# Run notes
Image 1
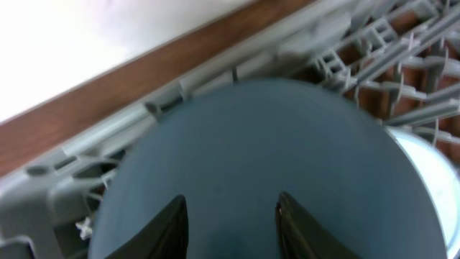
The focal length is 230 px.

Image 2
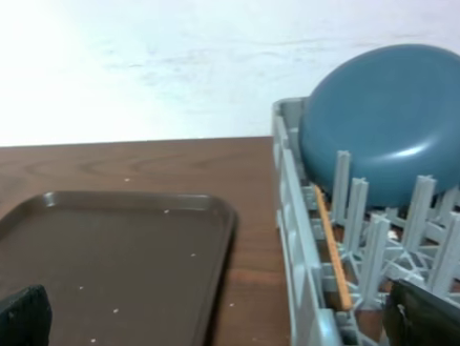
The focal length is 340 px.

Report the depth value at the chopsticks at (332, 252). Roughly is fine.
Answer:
31 cm
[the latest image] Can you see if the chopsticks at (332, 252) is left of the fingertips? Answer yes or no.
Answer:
No
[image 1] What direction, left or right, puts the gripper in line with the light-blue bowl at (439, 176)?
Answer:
Right
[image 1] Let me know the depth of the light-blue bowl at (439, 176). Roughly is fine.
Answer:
15 cm
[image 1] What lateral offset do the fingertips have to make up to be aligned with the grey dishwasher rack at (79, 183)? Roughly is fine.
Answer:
Left: 14 cm
